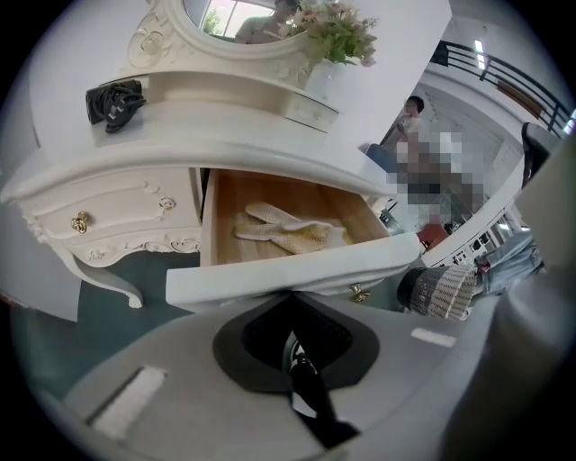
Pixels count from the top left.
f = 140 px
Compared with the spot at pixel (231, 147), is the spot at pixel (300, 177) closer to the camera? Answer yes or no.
No

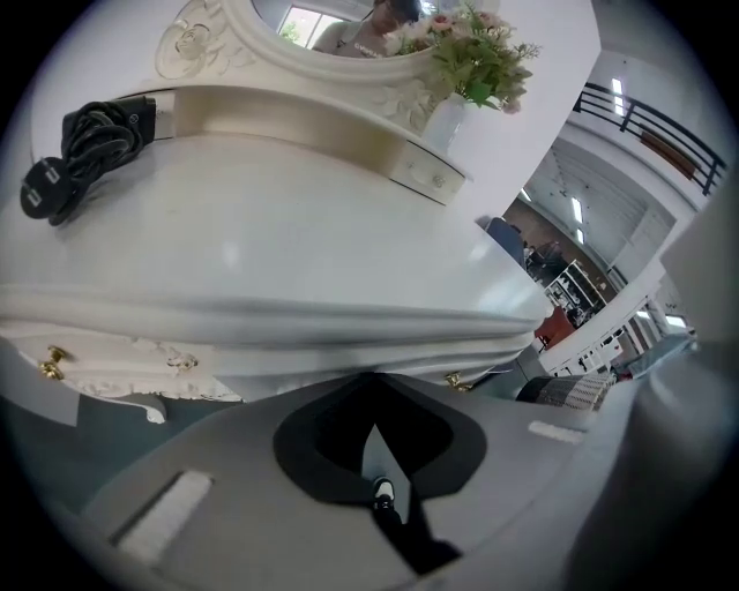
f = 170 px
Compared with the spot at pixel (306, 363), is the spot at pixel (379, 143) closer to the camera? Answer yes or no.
No

